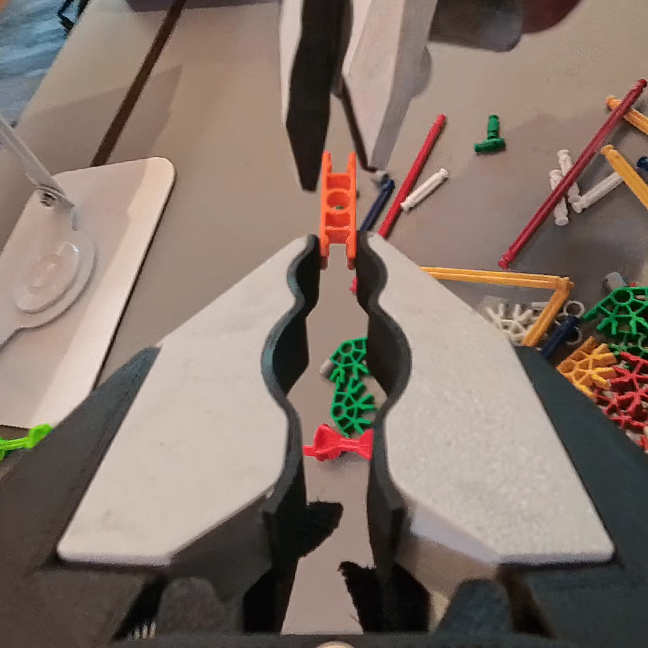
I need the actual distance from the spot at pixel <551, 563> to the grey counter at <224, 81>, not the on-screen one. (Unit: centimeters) 48.4
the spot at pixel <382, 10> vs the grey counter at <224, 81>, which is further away grey counter at <224, 81>
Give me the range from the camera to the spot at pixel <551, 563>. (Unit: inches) 2.5
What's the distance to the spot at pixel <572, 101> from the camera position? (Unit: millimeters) 310
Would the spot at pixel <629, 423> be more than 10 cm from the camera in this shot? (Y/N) Y
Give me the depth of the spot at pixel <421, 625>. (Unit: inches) 9.2
